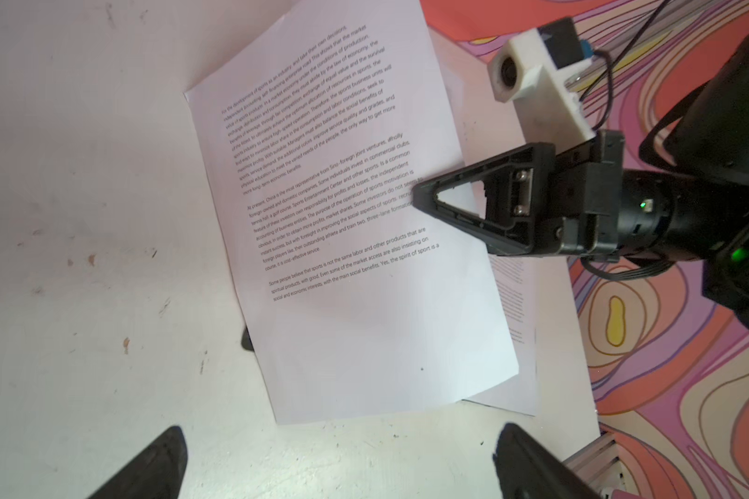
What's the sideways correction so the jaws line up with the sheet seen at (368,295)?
right 2.6 centimetres
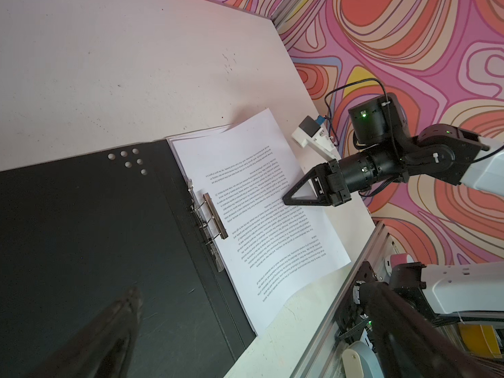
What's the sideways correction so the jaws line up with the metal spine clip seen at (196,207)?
left 8.4 centimetres
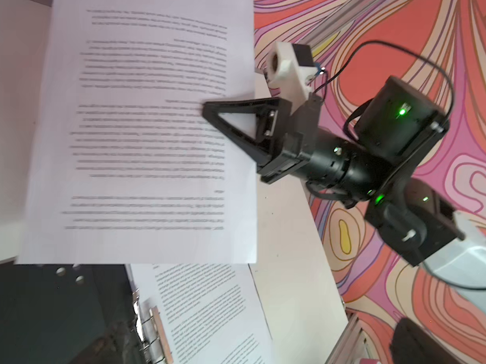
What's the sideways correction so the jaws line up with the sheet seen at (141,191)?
left 10.3 centimetres
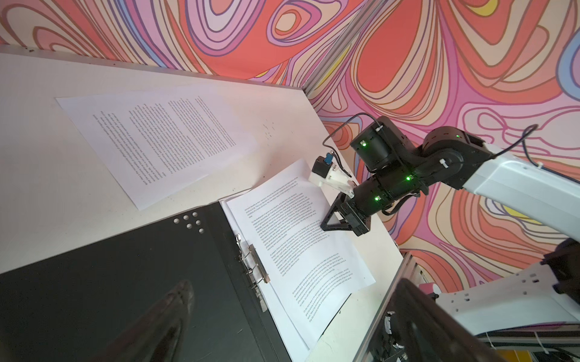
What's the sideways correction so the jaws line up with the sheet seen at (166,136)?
left 24.4 centimetres
